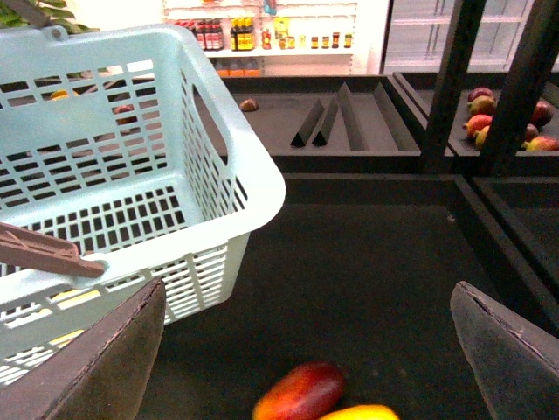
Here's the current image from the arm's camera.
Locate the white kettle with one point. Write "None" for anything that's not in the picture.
None
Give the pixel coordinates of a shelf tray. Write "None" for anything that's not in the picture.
(376, 262)
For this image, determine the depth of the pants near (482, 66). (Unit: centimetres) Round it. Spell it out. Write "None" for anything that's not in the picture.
None
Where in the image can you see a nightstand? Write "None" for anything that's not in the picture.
None
